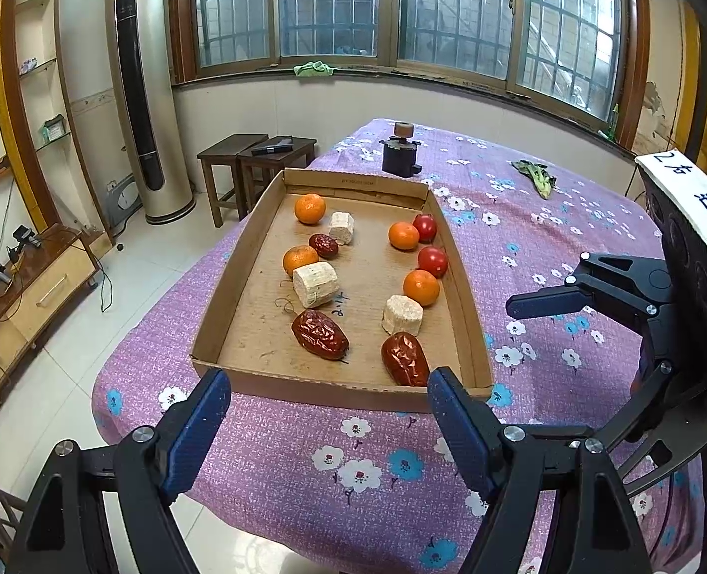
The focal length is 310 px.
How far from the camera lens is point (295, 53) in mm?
1379

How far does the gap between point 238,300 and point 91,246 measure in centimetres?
187.4

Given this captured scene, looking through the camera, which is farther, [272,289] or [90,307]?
[90,307]

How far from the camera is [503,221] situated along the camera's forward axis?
0.41 m

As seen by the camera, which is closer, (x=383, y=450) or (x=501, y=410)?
(x=383, y=450)

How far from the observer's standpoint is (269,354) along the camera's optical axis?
0.23m

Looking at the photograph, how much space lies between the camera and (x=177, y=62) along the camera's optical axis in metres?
1.33

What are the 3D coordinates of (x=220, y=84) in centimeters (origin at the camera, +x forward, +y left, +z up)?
(141.3, 76.3, 122.1)

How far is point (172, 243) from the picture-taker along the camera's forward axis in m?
1.57

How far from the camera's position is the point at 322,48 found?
133.9 cm

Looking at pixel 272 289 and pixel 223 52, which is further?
pixel 223 52

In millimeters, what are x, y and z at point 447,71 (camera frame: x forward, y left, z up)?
(1209, -497, 1074)

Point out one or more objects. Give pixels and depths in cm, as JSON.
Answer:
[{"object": "small date", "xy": [323, 245], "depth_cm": 30.2}]

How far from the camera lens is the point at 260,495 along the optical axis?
15.3 cm

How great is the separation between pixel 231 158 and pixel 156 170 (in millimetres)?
620

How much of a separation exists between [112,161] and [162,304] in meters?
2.00

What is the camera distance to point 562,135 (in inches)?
43.19

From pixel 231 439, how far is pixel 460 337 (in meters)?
0.20
